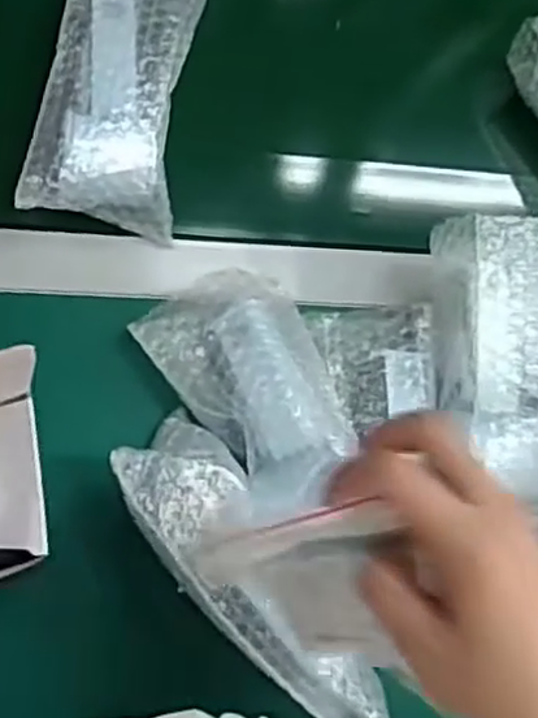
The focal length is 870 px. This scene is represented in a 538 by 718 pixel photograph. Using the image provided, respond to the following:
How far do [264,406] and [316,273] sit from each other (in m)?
0.155

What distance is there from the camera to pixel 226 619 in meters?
0.471

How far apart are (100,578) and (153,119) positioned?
27.9 cm

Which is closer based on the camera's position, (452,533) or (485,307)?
(452,533)

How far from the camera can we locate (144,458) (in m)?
0.471

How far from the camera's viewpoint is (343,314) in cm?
57.6

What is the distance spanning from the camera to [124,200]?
52.9 cm

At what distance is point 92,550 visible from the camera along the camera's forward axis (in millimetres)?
511

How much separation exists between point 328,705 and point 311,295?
273 mm

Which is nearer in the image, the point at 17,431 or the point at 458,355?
the point at 17,431

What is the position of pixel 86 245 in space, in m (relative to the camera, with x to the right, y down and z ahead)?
(-0.119, -0.074, 0.554)

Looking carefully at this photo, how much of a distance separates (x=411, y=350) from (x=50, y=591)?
26.6 centimetres

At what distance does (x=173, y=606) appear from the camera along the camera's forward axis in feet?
1.674

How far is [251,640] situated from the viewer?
0.470m

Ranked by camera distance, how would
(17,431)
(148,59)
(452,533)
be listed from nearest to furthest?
(452,533) < (17,431) < (148,59)

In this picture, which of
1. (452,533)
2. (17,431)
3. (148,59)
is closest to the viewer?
(452,533)

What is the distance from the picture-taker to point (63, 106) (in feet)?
1.698

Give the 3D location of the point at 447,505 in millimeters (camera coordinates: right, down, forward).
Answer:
(58, 48, 289)

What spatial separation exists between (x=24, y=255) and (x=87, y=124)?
96mm

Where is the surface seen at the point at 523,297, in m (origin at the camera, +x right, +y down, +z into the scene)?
(0.156, -0.038, 0.538)

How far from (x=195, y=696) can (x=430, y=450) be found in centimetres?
27.0

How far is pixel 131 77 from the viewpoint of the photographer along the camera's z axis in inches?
21.15
